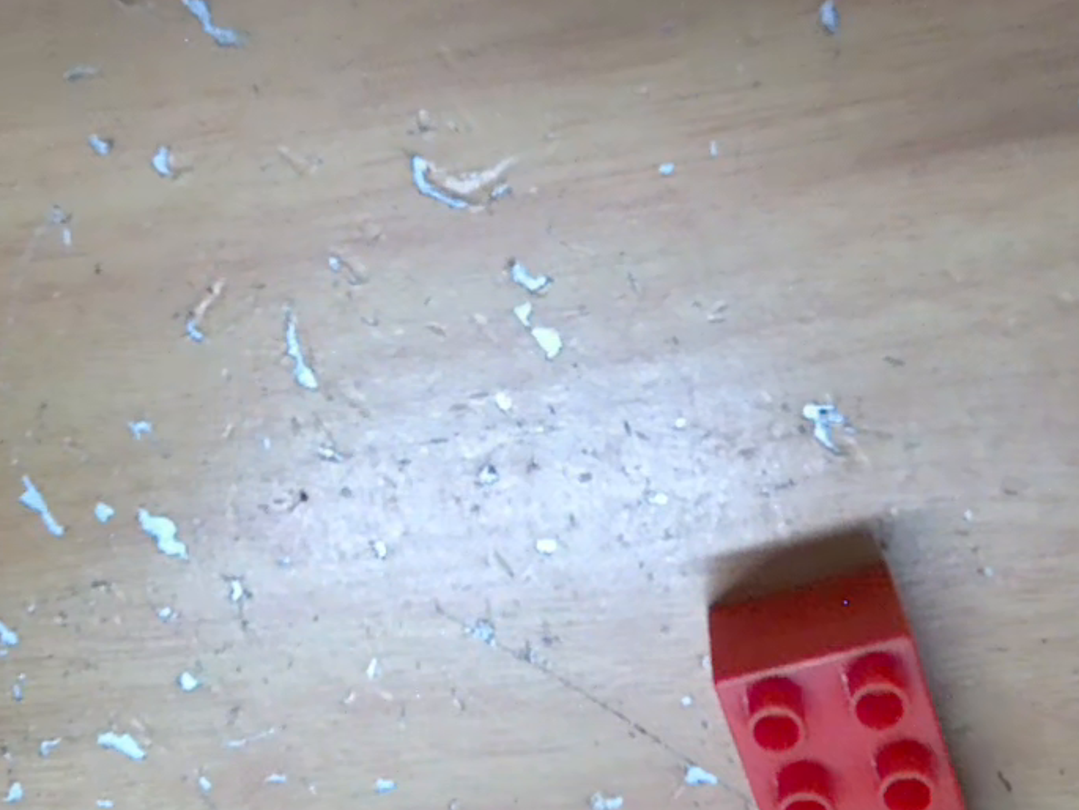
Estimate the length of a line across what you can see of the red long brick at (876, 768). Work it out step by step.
Real size ≈ 3.1 cm
Edge pixels: (758, 809), (944, 746)
Size in the image = √((944 − 758)² + (809 − 746)²) = 196 px
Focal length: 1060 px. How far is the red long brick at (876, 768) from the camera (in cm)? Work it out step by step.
Depth = focal length × real size / size in the image = 1060 × 3.1 / 196 = 16.8 cm
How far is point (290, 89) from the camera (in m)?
0.168
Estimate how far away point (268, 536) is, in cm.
19.5
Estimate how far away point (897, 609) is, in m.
0.168
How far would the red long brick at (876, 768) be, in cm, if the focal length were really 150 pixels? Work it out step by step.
Depth = focal length × real size / size in the image = 150 × 3.1 / 196 = 2.4 cm
